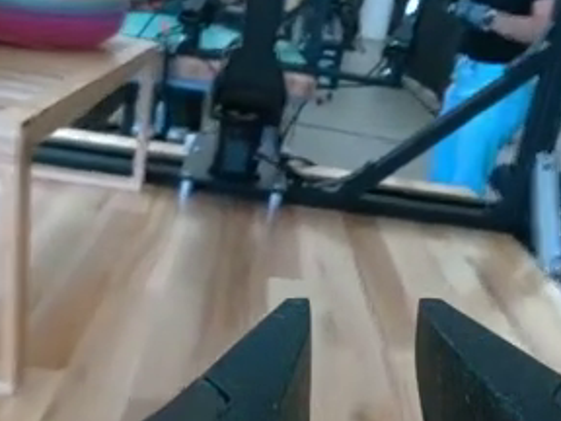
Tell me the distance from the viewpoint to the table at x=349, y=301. 56.4 cm
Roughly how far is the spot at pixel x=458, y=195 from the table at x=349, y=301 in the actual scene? 34.8 cm
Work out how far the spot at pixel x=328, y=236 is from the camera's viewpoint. 70.0 cm
